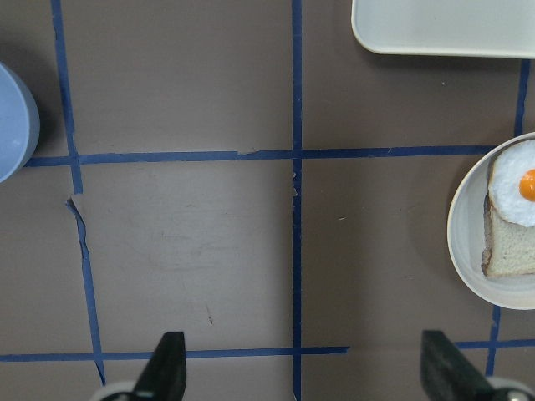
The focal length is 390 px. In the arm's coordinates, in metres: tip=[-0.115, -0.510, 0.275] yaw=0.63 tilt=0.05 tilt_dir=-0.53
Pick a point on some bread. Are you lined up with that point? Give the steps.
Bread: at (510, 241)
Where the gripper would land: (277, 213)
Error right in the image ≈ 0.258 m
Error up in the image ≈ -0.035 m
Image right, in the arm's axes = (cos(yaw), sin(yaw)) = (cos(0.63), sin(0.63)) = (0.808, 0.589)
Image up, in the arm's axes = (-sin(yaw), cos(yaw)) = (-0.589, 0.808)
Move = error right × image right + error up × image up = 0.258 × (0.808, 0.589) + (-0.035) × (-0.589, 0.808) = (0.229, 0.124) m
New position = tip + move = (-0.115, -0.510) + (0.229, 0.124) = (0.114, -0.386) m
Length of the move = √(0.229² + 0.124²) = 0.260 m
Lined up (within 0.02 m)? 0.260 ≥ 0.02, so no
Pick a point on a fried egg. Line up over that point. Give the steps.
Fried egg: at (512, 183)
Where the gripper would land: (277, 213)
Error right in the image ≈ 0.246 m
Error up in the image ≈ 0.032 m
Image right, in the arm's axes = (cos(yaw), sin(yaw)) = (cos(0.63), sin(0.63)) = (0.808, 0.589)
Image up, in the arm's axes = (-sin(yaw), cos(yaw)) = (-0.589, 0.808)
Move = error right × image right + error up × image up = 0.246 × (0.808, 0.589) + 0.032 × (-0.589, 0.808) = (0.180, 0.171) m
New position = tip + move = (-0.115, -0.510) + (0.180, 0.171) = (0.065, -0.339) m
Length of the move = √(0.180² + 0.171²) = 0.248 m
Lined up before the move (within 0.02 m)? 0.248 ≥ 0.02, so no
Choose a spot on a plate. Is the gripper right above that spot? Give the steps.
Plate: at (513, 292)
Where the gripper would land: (277, 213)
Error right in the image ≈ 0.273 m
Error up in the image ≈ -0.099 m
Image right, in the arm's axes = (cos(yaw), sin(yaw)) = (cos(0.63), sin(0.63)) = (0.808, 0.589)
Image up, in the arm's axes = (-sin(yaw), cos(yaw)) = (-0.589, 0.808)
Move = error right × image right + error up × image up = 0.273 × (0.808, 0.589) + (-0.099) × (-0.589, 0.808) = (0.279, 0.081) m
New position = tip + move = (-0.115, -0.510) + (0.279, 0.081) = (0.164, -0.429) m
Length of the move = √(0.279² + 0.081²) = 0.291 m
Lined up (within 0.02 m)? 0.291 ≥ 0.02, so no
